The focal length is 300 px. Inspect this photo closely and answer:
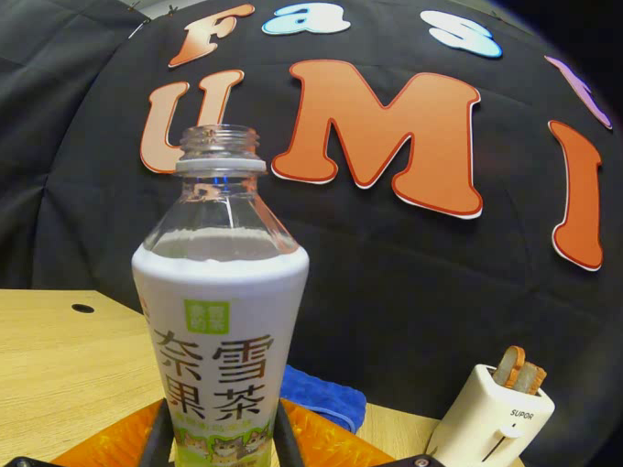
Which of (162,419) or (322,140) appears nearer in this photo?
(162,419)

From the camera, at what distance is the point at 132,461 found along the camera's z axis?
0.056 meters

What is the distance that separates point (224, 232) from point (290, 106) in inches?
23.52

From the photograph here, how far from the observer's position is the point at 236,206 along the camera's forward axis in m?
0.086

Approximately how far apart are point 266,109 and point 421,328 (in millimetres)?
583

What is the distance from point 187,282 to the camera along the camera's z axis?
0.220 ft

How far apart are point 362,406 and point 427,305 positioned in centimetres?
22.4

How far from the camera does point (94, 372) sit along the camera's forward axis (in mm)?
268

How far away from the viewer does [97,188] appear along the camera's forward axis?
59.5 centimetres

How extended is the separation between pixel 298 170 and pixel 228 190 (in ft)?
1.608

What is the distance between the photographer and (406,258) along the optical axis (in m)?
0.507

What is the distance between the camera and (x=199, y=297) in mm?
68

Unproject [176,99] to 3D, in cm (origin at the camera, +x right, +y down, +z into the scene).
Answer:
(-30.7, -40.9, 62.9)

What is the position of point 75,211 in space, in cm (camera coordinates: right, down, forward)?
(-59.7, -9.4, 58.3)

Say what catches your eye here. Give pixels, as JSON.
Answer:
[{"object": "open water bottle", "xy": [220, 334]}, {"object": "white toaster", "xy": [488, 421]}]

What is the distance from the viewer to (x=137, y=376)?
302 mm

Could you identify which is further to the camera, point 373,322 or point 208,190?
point 373,322

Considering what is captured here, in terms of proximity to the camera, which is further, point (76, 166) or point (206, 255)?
point (76, 166)
